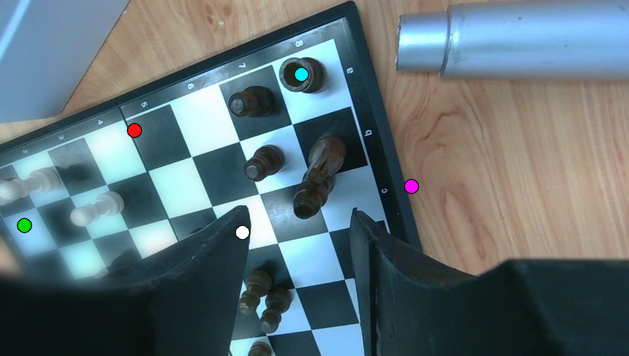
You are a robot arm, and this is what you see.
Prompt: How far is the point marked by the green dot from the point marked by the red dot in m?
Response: 0.121 m

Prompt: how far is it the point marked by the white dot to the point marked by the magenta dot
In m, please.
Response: 0.102 m

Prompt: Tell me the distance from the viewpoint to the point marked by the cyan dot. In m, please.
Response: 0.130 m

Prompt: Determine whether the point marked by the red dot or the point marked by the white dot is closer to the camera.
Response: the point marked by the white dot

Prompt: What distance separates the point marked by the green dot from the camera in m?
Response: 0.222 m

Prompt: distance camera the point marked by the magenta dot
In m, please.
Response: 0.181 m

